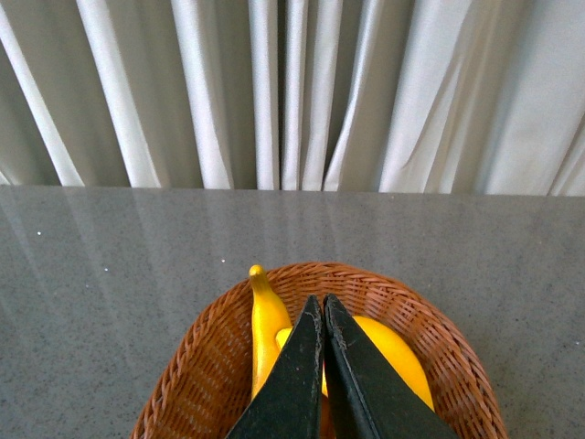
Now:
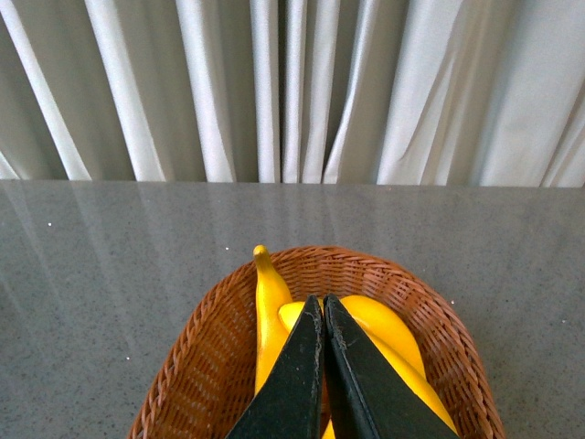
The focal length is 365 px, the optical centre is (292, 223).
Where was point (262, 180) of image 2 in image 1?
[261, 187]
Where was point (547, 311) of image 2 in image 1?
[560, 331]
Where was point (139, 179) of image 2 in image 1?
[133, 185]
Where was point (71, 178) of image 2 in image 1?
[64, 184]
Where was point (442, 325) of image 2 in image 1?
[451, 351]
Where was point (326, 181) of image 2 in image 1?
[327, 188]
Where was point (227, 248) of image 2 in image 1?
[223, 260]
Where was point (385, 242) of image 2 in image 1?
[388, 255]
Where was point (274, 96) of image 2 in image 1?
[273, 101]
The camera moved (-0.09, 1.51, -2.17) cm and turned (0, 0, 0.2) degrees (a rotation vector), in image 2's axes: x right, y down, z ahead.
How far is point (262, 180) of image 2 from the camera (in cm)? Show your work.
Same point in image 1: (261, 187)
Lens distortion: small
Without the rotation = (261, 187) rotated by (0, 0, -0.2) degrees = (261, 187)
Shift in y = 187 - 180 = 7 px, too small to triangulate
Depth by eye ≈ 68.7 cm
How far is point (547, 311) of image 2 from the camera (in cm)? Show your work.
Same point in image 1: (560, 331)
Lens distortion: small
Without the rotation = (560, 331) rotated by (0, 0, -0.2) degrees = (560, 330)
Shift in y = 330 - 311 = 19 px
Pixels from centre = 330 - 223 = 107 px
Depth = (focal length * move down - pixels from centre * move ahead) / shift = (365 * 1.51 - 107 * (-2.17)) / 19 = (551.15 - (-232.19)) / 19 = 783.34 / 19 = 41.2 cm
